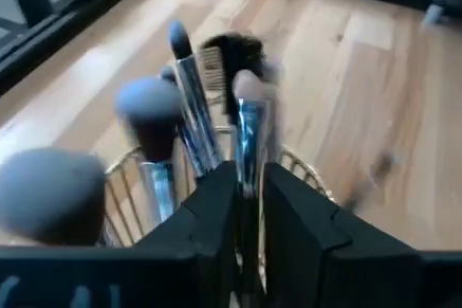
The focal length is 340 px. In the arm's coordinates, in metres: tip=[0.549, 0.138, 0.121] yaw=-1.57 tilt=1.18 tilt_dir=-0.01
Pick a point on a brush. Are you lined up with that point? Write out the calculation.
Brush: pixel (148, 97)
Going straight down, the gripper lands at: (256, 180)
Error right in the image ≈ -0.031 m
Error up in the image ≈ 0.004 m
Image right, in the arm's axes = (cos(yaw), sin(yaw)) = (cos(-1.57), sin(-1.57)) = (0.001, -1.000)
Image up, in the arm's axes = (-sin(yaw), cos(yaw)) = (1.000, 0.001)
Move = error right × image right + error up × image up = -0.031 × (0.001, -1.000) + 0.004 × (1.000, 0.001) = (0.004, 0.031) m
Goal = tip + move = (0.549, 0.138) + (0.004, 0.031) = (0.553, 0.169) m
Length of the move = √(0.004² + 0.031²) = 0.031 m
Lined up (within 0.02 m)? 0.031 ≥ 0.02, so no
